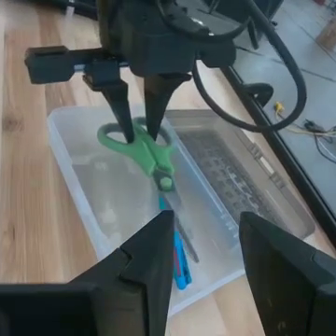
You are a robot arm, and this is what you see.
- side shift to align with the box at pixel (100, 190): left 9.0 cm
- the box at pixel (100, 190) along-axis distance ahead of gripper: 17.6 cm
